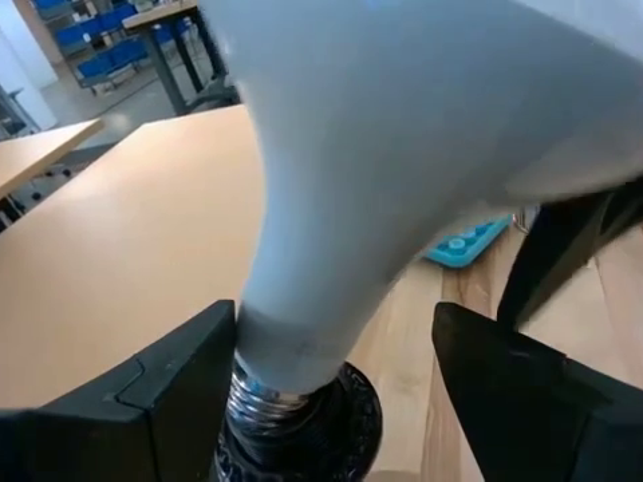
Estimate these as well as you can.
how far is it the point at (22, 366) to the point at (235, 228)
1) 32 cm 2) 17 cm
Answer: 1) 32 cm
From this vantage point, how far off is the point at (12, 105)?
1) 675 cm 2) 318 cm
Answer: 2) 318 cm
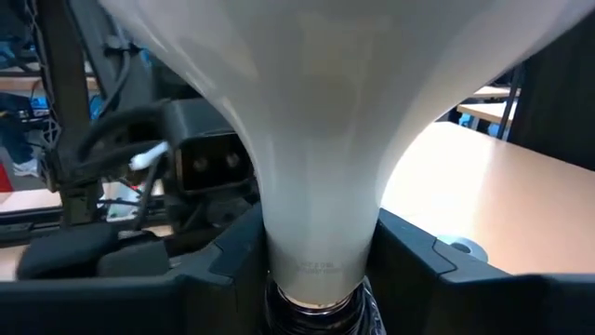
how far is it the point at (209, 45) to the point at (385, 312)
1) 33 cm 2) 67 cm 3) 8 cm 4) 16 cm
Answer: 3) 8 cm
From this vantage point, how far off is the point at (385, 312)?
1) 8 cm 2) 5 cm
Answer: 1) 8 cm
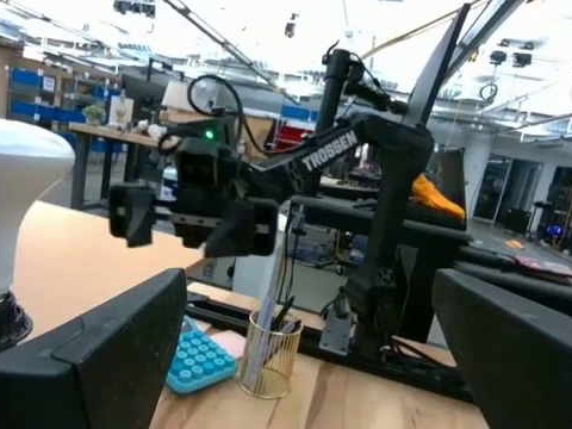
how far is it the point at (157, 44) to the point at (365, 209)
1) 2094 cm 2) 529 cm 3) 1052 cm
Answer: 2) 529 cm
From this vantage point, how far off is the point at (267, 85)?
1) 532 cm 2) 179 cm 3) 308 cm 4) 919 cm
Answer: 1) 532 cm
